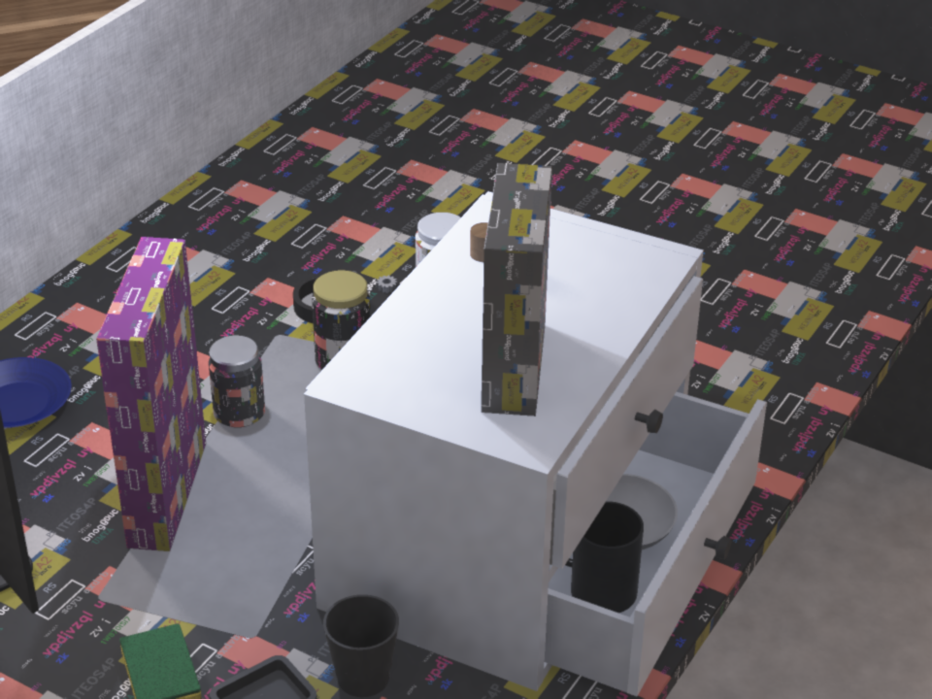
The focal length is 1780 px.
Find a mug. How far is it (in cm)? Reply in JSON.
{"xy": [612, 564], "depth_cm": 203.3}
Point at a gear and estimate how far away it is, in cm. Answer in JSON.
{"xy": [386, 283], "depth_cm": 264.5}
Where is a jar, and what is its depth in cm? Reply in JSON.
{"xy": [338, 312], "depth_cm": 239.7}
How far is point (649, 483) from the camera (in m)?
2.217
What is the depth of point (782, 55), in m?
3.225
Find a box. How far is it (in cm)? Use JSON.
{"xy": [515, 288], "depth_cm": 179.4}
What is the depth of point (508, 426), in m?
1.878
